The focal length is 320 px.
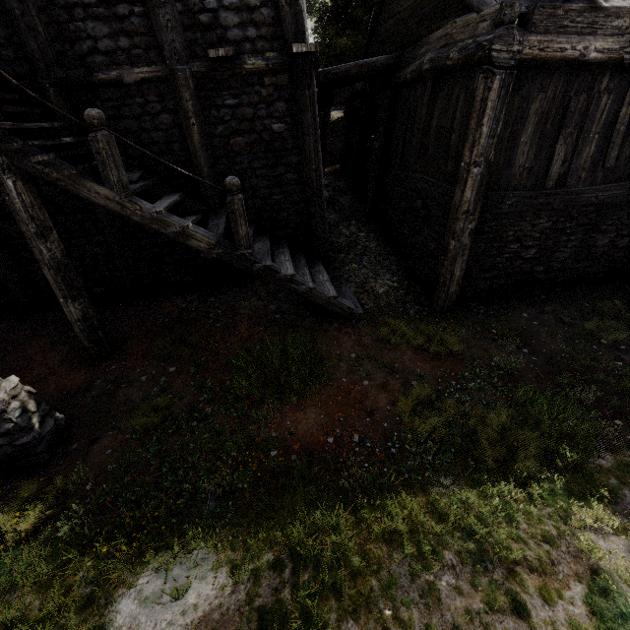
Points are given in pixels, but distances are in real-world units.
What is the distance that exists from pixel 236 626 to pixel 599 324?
323 inches

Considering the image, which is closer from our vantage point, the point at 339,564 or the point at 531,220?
the point at 339,564

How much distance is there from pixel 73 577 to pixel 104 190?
5.39 m

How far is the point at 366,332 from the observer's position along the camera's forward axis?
7.07 metres

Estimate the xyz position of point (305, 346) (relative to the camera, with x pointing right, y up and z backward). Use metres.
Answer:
(-0.19, -0.64, -6.48)

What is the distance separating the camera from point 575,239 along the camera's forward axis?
733cm

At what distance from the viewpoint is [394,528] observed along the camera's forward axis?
371cm

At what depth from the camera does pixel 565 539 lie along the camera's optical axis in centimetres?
352

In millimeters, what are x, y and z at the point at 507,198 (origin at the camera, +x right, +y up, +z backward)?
(4002, 2426, -6551)

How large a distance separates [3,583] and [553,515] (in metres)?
6.23

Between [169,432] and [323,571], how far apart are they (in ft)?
10.4

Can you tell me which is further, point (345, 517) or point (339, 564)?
point (345, 517)

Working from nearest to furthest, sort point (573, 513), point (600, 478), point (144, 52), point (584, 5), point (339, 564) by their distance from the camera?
point (339, 564) → point (573, 513) → point (600, 478) → point (584, 5) → point (144, 52)

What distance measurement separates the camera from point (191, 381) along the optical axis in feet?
20.1

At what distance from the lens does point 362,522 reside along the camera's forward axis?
385cm

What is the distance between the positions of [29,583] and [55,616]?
23.4 inches

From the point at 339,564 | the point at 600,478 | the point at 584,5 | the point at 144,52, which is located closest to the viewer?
the point at 339,564

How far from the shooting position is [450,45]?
6422 millimetres

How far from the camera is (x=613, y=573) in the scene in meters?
3.26

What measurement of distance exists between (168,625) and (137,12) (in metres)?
9.23

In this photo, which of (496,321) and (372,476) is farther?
(496,321)

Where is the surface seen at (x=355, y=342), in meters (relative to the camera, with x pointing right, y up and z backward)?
(0.89, -0.59, -6.86)

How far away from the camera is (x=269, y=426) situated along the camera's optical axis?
5.15m
